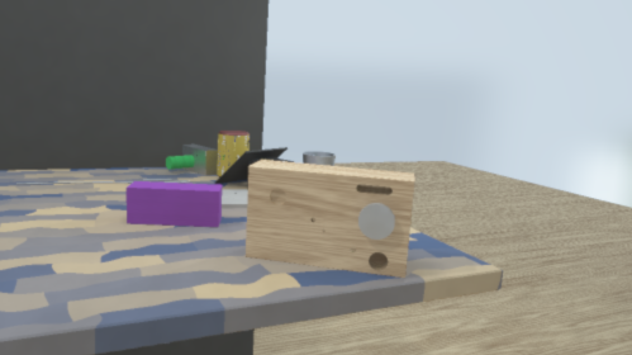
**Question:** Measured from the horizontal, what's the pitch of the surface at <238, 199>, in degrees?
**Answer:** approx. 2 degrees

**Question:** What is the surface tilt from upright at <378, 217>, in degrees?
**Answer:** approx. 0 degrees

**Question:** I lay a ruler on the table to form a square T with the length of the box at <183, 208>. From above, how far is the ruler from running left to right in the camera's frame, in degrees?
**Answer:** approx. 84 degrees

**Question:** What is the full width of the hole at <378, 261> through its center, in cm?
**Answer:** approx. 2.5 cm

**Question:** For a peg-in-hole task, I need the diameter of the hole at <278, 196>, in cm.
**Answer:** approx. 2.2 cm

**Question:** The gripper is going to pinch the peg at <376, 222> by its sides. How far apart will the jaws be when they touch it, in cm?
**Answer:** approx. 4.5 cm

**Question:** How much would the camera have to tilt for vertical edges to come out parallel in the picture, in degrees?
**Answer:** approx. 11 degrees

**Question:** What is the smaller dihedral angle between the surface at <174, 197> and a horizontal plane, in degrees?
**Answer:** approx. 90 degrees

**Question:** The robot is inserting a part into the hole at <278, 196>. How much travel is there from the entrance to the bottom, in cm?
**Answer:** approx. 0.5 cm

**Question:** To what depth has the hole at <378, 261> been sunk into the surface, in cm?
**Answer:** approx. 2.7 cm

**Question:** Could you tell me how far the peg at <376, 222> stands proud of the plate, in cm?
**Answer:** approx. 0.8 cm

